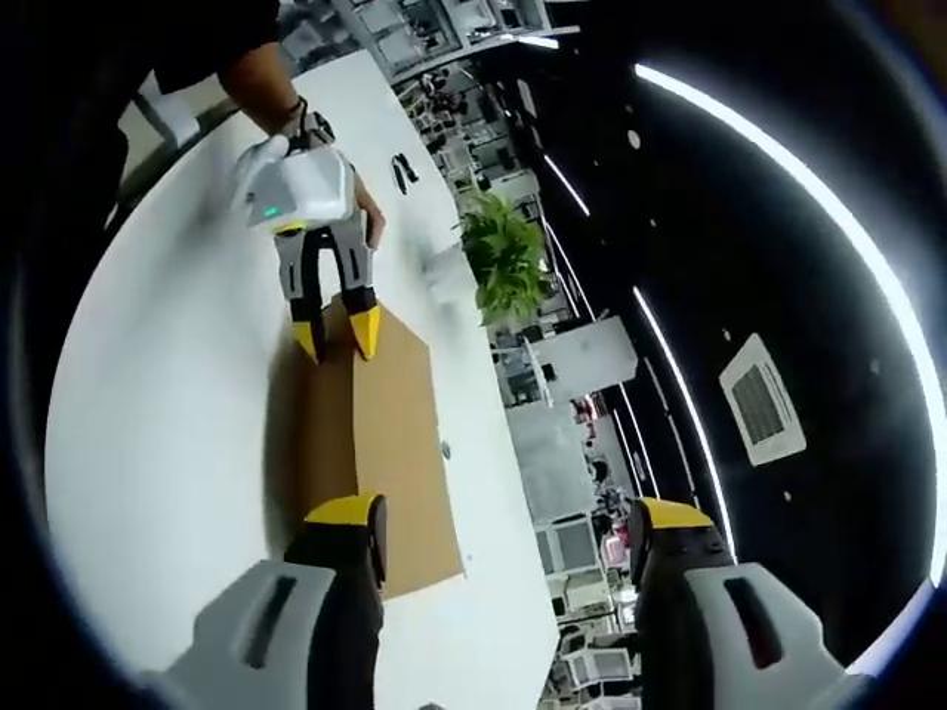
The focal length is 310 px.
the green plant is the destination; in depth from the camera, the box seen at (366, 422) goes farther
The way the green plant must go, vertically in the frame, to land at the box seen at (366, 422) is down.
